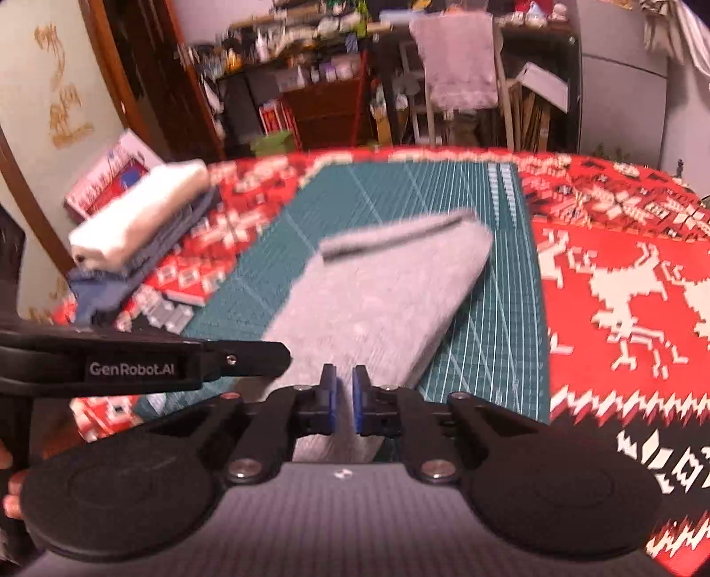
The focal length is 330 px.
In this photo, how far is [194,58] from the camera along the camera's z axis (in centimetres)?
154.8

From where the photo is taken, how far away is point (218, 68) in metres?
1.68

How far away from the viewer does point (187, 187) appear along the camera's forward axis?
419 millimetres

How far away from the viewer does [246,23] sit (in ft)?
4.82

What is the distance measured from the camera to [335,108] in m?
1.61

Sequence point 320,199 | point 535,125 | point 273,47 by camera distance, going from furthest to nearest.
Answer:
point 273,47, point 535,125, point 320,199

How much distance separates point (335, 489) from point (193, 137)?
2695mm

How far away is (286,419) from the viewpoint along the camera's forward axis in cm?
7.8

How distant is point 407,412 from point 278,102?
215.9cm

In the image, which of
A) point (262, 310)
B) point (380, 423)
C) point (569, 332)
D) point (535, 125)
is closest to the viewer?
point (380, 423)

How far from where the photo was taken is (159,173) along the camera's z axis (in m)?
0.45

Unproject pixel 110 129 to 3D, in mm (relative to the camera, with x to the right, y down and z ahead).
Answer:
(-1208, -846, 1245)

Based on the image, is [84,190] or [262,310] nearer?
[262,310]

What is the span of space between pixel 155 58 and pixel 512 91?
8.358ft

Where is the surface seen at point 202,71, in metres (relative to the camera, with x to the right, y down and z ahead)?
(-0.878, -1.386, 1.601)

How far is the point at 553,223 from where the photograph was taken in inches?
10.94

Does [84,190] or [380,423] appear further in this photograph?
[84,190]

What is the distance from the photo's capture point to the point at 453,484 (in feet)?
0.16

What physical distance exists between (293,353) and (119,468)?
0.14 meters

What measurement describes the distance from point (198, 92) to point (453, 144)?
1.55 m

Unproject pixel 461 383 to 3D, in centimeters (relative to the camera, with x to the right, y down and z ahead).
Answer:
(7.3, 5.6, 18.6)

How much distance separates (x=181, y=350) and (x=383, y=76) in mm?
1649

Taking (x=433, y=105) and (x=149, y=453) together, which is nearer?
(x=149, y=453)
